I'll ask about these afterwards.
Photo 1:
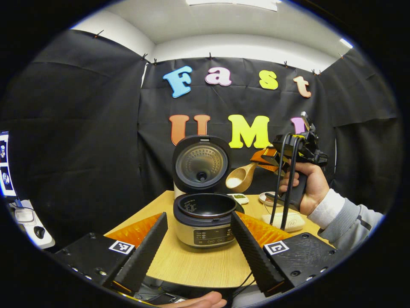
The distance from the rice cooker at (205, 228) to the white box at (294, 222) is 14.7 in.
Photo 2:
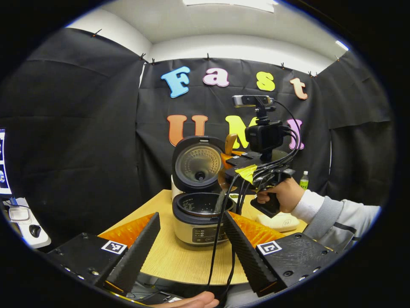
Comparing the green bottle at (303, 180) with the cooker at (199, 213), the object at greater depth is the green bottle.
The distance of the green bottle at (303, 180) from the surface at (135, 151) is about 47.8 in.
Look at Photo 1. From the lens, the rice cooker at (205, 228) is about 11.6 in away.
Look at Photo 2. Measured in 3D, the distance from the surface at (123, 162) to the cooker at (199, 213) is 30.7 in.
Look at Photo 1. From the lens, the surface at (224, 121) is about 38.0 in away.
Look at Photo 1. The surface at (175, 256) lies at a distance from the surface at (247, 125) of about 38.1 in.
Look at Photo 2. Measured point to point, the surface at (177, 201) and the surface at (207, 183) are 6.4 in apart.
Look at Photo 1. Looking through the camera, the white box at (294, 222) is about 15.2 in away.
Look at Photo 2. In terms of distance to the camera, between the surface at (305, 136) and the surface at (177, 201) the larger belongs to the surface at (305, 136).
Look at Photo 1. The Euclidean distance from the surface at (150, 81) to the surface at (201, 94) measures 19.0 in.
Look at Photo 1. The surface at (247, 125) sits 37.5 in from the camera.
